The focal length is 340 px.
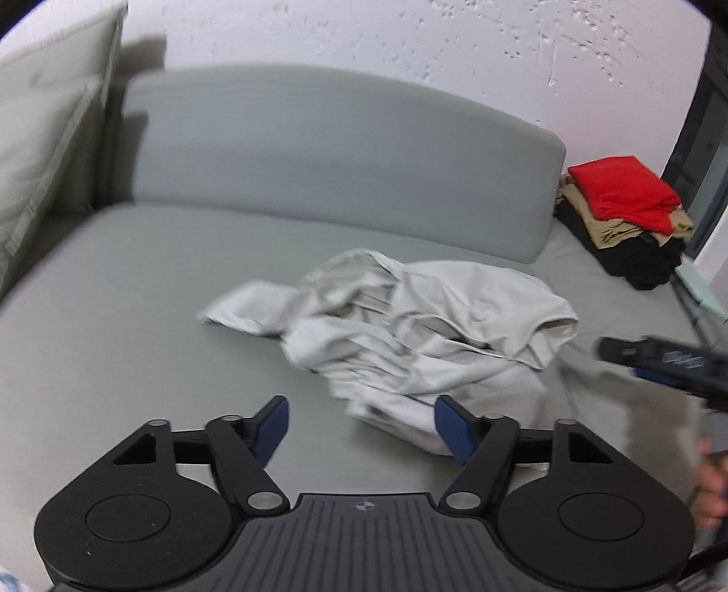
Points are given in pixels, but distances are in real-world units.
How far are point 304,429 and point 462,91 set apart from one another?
24.56 inches

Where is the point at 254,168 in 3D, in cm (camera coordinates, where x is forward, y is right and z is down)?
(50.4, -20.1, -25.0)

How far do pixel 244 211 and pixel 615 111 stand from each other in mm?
762

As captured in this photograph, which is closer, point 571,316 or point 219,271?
point 571,316

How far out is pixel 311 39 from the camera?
47.3 centimetres

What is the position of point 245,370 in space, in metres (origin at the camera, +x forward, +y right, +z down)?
(0.295, -0.119, 0.047)

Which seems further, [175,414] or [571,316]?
[571,316]

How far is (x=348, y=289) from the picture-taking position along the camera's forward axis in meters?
0.378

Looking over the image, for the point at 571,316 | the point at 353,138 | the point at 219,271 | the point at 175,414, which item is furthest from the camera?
the point at 353,138

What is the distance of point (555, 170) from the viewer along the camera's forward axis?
0.502 m

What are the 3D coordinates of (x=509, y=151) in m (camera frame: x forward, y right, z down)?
(0.493, 0.227, -0.281)

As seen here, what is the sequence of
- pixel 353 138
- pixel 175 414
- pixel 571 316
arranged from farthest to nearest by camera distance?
pixel 353 138 → pixel 571 316 → pixel 175 414

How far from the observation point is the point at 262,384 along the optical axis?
0.288 meters

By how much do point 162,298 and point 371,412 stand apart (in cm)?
27.0

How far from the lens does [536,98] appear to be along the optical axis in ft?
1.660

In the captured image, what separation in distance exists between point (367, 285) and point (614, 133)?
2.098 feet

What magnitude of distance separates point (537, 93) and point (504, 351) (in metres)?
0.532

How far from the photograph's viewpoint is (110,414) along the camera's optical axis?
0.225 m

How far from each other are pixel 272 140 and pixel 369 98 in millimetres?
172

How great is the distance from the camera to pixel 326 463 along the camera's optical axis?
24.6 centimetres

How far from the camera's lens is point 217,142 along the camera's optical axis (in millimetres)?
483

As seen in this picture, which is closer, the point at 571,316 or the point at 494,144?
the point at 571,316

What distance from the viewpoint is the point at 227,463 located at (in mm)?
72
